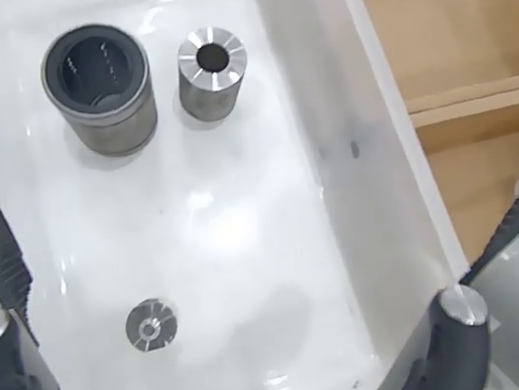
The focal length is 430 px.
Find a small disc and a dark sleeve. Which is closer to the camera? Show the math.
Small disc: at (152, 327), depth ≈ 20.4 cm
Dark sleeve: at (98, 86), depth ≈ 24.6 cm
Depths: 20.4 < 24.6
Closer to the camera: small disc
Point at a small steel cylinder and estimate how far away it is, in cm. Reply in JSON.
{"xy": [211, 71], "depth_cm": 25.2}
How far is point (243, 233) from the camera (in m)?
0.269
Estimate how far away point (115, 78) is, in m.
0.240
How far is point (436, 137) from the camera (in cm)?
25.3
